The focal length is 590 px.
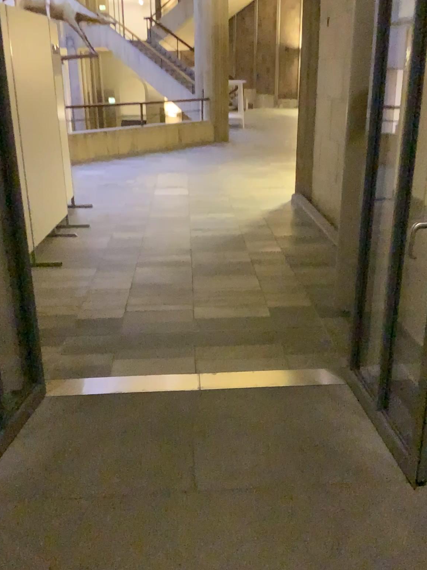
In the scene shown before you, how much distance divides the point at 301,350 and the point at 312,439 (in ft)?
2.70

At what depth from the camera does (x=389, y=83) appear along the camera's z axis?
2.25 m

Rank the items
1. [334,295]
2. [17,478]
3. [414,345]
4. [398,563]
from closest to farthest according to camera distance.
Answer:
[398,563] < [17,478] < [414,345] < [334,295]

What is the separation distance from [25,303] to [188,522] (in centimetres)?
131

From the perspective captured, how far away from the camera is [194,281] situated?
172 inches

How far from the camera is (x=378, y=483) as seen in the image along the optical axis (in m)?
2.27

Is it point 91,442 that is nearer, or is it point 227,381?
point 91,442

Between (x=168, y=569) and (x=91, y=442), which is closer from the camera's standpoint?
(x=168, y=569)

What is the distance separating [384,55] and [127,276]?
271 cm

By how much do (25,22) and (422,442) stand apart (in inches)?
163

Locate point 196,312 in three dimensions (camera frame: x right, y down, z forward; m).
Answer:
(-0.11, 0.18, 3.84)

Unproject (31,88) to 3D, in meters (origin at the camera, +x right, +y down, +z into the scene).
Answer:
(-1.40, -1.50, 4.49)

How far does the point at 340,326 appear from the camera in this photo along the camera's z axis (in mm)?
3583

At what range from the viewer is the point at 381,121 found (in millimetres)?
2361

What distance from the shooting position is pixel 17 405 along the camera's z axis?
271 centimetres

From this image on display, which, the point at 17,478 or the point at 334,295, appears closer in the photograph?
the point at 17,478

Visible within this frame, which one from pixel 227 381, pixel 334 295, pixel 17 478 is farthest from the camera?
pixel 334 295

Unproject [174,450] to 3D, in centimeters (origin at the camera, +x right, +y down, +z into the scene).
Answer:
(-16, 69, 249)

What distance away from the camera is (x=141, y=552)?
1969 millimetres

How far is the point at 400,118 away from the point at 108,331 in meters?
2.13

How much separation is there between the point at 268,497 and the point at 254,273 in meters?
2.46

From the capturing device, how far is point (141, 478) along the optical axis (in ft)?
7.61

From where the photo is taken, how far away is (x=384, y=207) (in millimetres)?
2459
